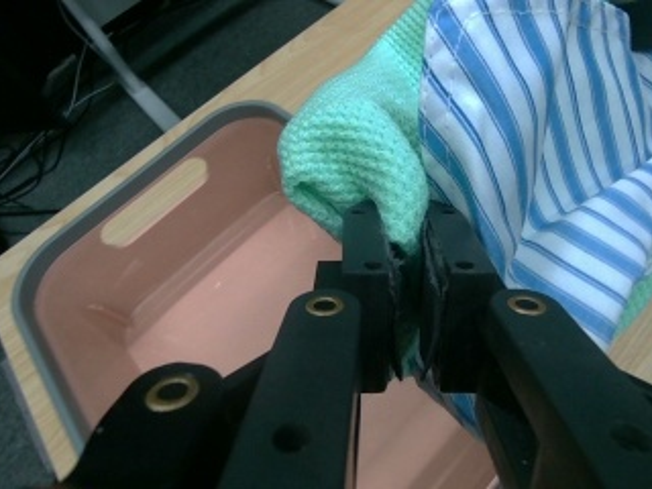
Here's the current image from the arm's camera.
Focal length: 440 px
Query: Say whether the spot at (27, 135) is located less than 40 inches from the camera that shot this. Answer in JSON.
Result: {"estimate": false}
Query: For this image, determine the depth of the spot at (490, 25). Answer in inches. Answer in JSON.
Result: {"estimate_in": 3.8}
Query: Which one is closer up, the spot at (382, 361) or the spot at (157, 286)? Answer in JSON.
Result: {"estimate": "spot at (382, 361)"}
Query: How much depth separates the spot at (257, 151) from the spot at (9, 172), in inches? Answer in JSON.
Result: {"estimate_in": 49.4}
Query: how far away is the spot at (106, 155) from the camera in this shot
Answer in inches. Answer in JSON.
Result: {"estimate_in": 59.6}
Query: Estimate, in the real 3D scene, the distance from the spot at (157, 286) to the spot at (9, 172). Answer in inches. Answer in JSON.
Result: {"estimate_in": 62.2}
